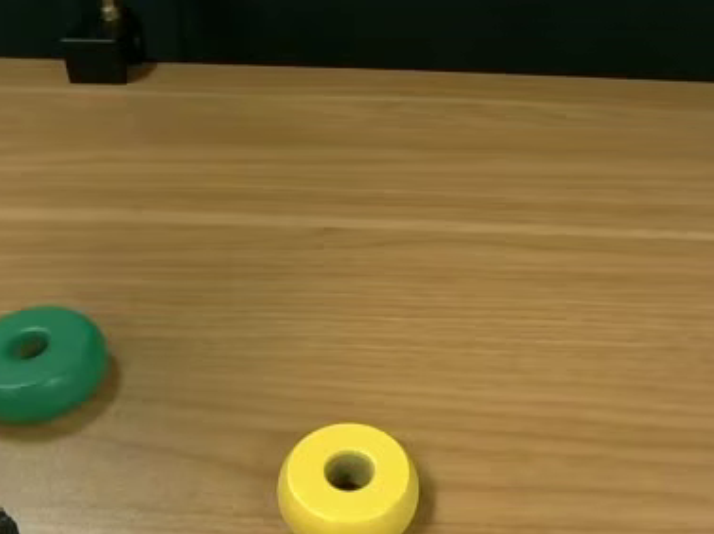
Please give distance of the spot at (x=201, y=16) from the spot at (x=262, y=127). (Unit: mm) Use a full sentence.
The 3D distance between the spot at (x=201, y=16) and the spot at (x=262, y=127) comes to 244 mm.
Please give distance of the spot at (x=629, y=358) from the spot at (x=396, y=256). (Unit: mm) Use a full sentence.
The 3D distance between the spot at (x=629, y=358) and the spot at (x=396, y=256) comes to 129 mm.
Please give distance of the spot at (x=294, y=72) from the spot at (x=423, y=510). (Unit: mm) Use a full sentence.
The 3D distance between the spot at (x=294, y=72) and the spot at (x=423, y=510) comes to 419 mm.
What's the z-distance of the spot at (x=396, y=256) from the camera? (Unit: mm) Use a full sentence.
From where the picture was taken, the spot at (x=396, y=256) is about 392 mm away.
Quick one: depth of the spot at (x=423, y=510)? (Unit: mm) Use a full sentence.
The distance from the camera to the spot at (x=423, y=510) is 263 mm.
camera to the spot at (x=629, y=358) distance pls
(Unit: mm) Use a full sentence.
From the look of it, the spot at (x=629, y=358) is 328 mm from the camera.
